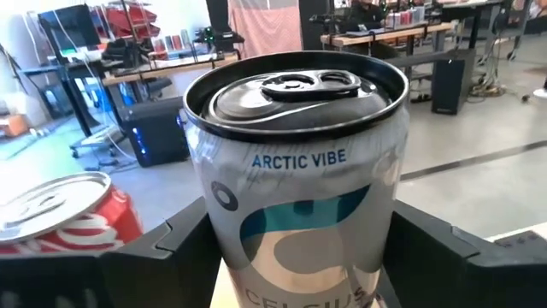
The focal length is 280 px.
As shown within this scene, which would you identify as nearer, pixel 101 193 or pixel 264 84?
pixel 264 84

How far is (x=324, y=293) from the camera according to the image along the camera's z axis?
0.256 feet

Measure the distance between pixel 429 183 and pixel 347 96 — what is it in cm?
216.3

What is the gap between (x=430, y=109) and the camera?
3.08 m

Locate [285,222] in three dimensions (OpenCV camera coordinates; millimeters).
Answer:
(1, 16, 66)

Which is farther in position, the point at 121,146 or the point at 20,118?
the point at 20,118

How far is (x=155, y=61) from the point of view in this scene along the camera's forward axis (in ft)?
9.18

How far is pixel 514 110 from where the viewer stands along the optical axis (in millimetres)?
2805

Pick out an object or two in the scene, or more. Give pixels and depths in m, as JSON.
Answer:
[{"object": "silver canned beverage", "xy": [295, 172], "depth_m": 0.060}]

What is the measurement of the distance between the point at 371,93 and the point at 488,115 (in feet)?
11.27

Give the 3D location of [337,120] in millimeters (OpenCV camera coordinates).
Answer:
(14, -8, 66)

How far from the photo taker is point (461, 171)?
6.678 feet

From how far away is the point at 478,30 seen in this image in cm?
371.5

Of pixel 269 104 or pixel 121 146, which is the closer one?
pixel 269 104

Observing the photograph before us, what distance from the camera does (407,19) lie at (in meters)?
2.98

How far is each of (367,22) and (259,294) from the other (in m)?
3.61

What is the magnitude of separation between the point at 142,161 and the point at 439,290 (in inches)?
120.68

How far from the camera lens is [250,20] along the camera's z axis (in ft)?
15.22
